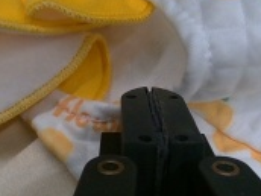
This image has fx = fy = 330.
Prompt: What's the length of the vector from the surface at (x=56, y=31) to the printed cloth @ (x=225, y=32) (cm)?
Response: 4.4cm

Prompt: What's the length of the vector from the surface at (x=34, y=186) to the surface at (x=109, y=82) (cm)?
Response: 4.1cm

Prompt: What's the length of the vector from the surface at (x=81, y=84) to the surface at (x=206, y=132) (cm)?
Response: 4.0cm

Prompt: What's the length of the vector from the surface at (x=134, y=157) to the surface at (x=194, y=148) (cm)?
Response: 1.4cm

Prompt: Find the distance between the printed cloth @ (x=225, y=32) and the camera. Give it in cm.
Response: 8.7cm or so.

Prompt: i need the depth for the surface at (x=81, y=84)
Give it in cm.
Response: Roughly 9.7cm.

